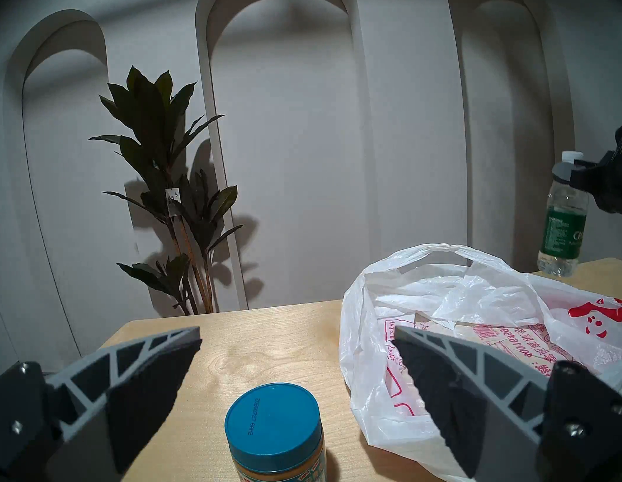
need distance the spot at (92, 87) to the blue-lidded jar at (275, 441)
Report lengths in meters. roughly 2.031 meters
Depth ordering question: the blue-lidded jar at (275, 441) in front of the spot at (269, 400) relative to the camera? Yes.
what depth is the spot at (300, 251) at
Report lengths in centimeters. 170.8 centimeters or so.
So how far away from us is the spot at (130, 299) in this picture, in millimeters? Estimated at 1691 millimeters.
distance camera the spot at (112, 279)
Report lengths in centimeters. 165.9 centimeters, roughly.
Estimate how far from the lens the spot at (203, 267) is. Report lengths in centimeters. That's 146.7 centimeters.
